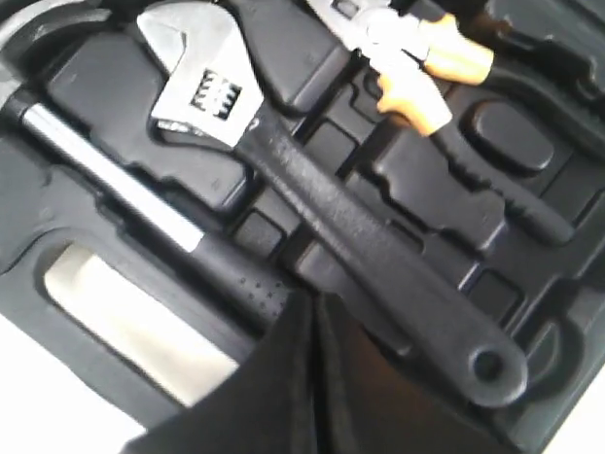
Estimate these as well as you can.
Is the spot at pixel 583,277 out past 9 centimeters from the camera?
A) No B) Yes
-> B
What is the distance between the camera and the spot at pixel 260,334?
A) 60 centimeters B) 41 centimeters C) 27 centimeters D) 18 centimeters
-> D
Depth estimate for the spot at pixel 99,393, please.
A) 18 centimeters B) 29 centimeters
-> A
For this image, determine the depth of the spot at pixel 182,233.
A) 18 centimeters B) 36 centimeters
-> A
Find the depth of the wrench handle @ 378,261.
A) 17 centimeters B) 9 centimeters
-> A
